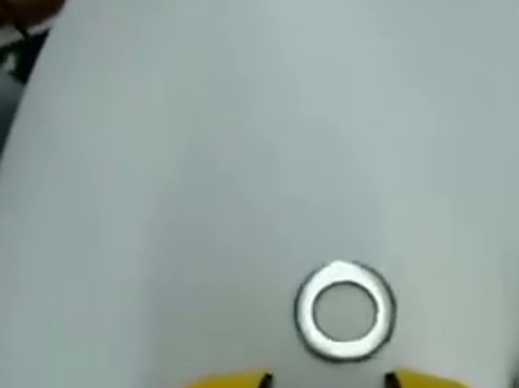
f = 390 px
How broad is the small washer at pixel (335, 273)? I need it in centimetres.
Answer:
~3.5 cm
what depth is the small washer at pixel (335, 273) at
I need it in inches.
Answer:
~5.5 in
